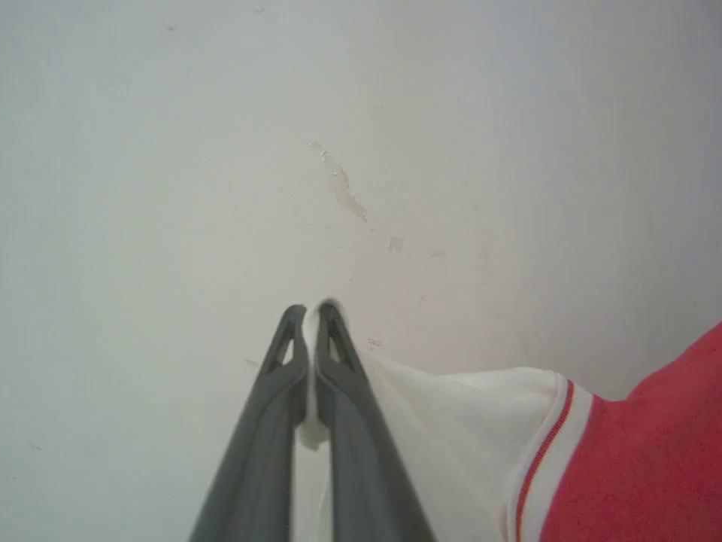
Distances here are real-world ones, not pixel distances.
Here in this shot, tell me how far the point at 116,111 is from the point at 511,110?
0.414 m

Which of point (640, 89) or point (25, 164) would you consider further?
point (640, 89)

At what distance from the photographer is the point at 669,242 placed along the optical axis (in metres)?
0.485

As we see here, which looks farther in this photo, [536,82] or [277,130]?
[536,82]

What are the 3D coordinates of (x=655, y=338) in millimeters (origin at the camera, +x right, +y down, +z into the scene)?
(360, 83, 468)

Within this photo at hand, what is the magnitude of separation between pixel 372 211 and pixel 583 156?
0.898 ft

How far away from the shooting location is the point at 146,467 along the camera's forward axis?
291 millimetres

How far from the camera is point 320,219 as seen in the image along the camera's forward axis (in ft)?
1.180

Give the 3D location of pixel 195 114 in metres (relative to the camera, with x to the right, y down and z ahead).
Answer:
(-0.157, -0.149, 0.339)

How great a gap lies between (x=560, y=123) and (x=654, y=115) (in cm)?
15.1

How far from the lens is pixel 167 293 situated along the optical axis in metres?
0.311

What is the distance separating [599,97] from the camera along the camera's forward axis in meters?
0.473

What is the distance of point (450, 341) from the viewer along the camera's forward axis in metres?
0.388

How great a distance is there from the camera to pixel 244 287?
33.2 centimetres

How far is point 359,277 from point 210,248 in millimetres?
144

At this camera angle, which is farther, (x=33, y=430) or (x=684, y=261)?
(x=684, y=261)

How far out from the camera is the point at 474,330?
39.7cm

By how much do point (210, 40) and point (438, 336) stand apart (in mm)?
374

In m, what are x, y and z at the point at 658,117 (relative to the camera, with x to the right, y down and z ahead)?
(0.381, -0.196, 0.497)

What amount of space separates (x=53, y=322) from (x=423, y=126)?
40.2 cm

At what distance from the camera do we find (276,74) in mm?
366
